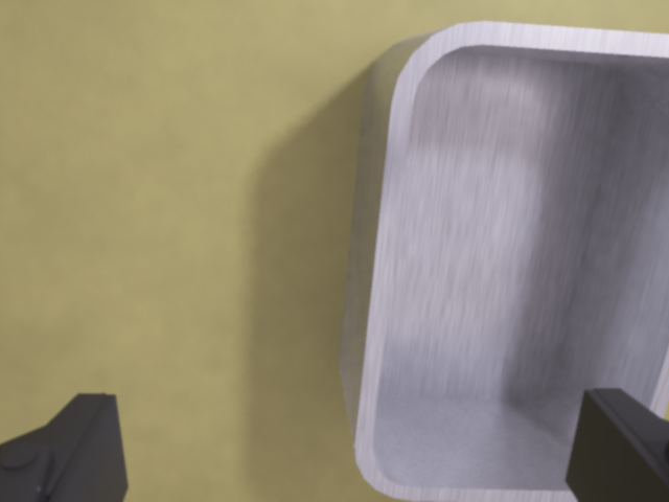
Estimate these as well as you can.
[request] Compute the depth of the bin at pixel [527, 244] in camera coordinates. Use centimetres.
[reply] 31.4 cm.
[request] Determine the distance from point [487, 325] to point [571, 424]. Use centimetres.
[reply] 7.0 cm.
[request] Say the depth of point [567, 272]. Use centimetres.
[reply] 32.2 cm.
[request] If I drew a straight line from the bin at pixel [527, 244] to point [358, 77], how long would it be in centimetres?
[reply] 13.4 cm.
